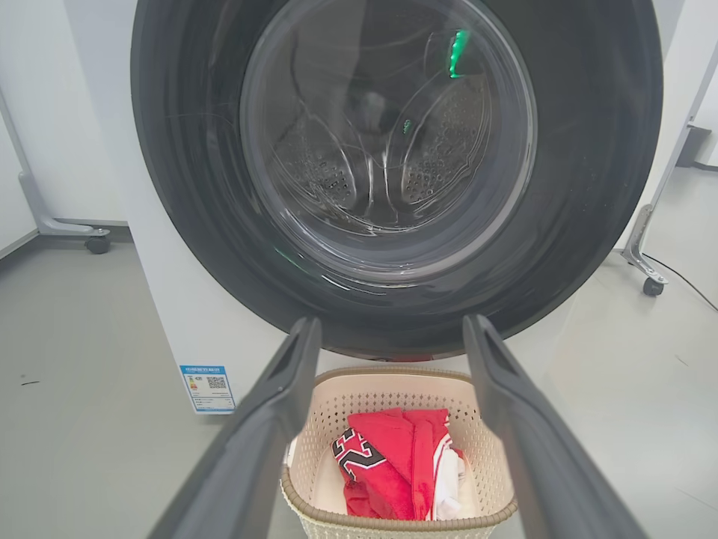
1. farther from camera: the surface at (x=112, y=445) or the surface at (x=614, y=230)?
surface at (x=112, y=445)
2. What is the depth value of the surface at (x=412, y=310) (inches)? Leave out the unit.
17
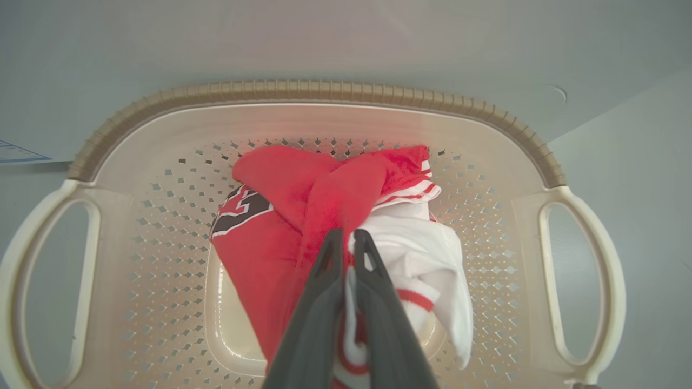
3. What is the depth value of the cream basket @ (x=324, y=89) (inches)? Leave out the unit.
5
